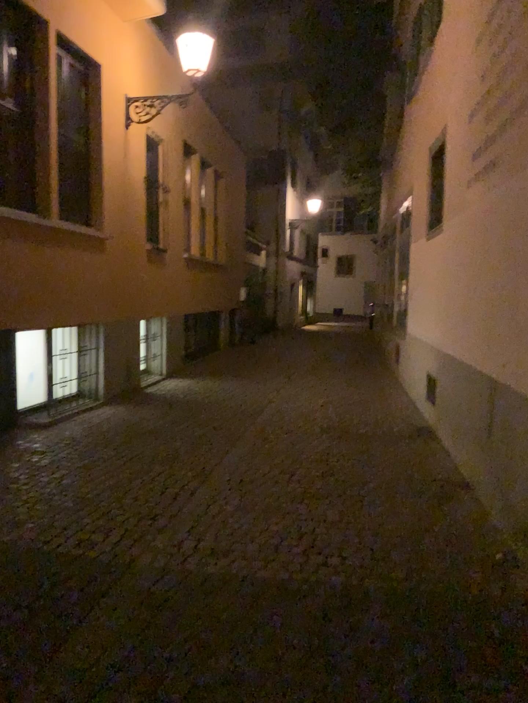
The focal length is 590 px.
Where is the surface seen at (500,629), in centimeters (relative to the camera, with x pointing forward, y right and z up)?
(260, 106, -127)

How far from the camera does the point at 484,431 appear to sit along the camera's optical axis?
4.04 metres

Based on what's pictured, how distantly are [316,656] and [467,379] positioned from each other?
2.61 meters

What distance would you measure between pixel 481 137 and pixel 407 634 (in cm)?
332

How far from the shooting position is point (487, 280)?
4043 mm

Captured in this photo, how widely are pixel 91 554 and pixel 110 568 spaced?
0.21 metres

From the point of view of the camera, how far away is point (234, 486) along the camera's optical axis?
450cm

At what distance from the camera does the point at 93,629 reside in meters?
2.64

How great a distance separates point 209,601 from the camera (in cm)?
289

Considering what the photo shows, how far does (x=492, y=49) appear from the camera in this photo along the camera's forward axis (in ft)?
13.1

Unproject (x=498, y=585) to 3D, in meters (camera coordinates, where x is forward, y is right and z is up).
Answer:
(2.95, 1.19, -1.22)

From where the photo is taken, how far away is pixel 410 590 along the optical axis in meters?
2.97

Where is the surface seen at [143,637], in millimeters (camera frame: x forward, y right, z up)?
(2596, -532, -1303)

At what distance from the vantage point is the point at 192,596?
9.69 ft

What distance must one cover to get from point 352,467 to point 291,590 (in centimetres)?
208

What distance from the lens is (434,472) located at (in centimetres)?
480

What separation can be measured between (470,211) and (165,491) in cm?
312
